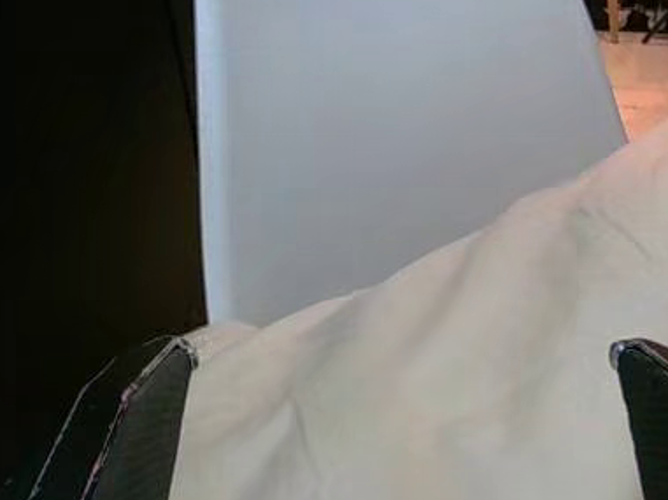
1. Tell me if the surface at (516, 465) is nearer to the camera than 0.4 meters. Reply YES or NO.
YES
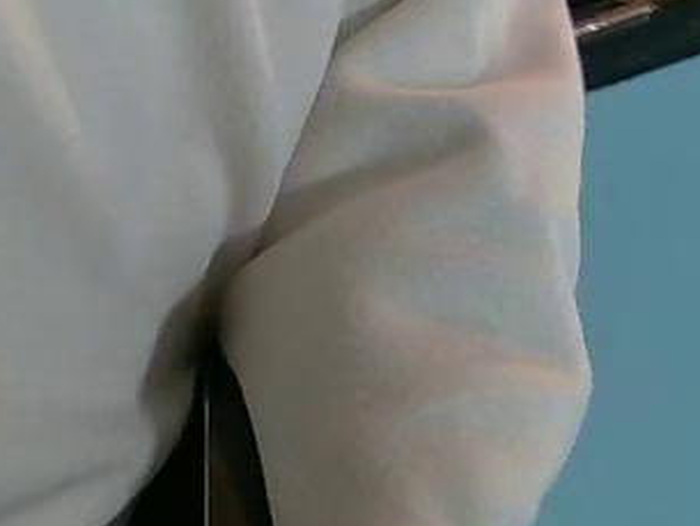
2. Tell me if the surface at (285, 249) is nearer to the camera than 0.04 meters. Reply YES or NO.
NO
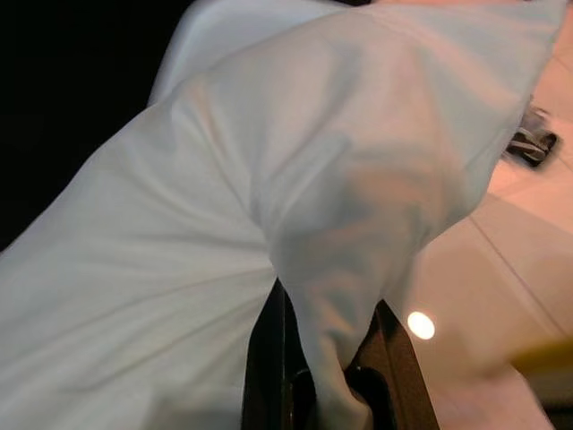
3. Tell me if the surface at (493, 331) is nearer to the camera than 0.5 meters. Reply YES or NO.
NO
